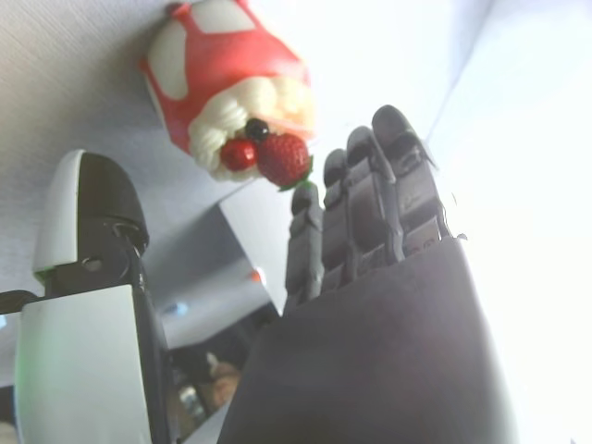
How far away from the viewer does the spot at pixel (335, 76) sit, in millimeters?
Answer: around 196mm
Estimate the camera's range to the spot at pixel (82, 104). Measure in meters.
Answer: around 0.122m
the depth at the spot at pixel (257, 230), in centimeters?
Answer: around 23.4cm
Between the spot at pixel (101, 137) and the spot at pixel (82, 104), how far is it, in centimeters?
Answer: around 2.0cm
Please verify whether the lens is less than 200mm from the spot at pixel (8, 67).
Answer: yes
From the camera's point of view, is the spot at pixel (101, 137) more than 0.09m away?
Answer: yes
